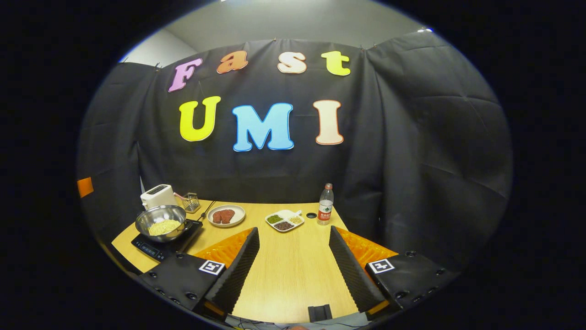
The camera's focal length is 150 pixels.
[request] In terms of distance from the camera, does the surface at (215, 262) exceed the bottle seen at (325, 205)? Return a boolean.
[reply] false
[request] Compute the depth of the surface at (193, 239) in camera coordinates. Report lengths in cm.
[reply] around 45.4 cm
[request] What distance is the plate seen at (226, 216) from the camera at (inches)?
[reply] around 25.8 in
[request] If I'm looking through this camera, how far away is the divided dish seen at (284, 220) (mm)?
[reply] around 657 mm
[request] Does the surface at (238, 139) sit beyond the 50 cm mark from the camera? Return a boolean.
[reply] true
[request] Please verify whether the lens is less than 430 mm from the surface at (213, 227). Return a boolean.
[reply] false
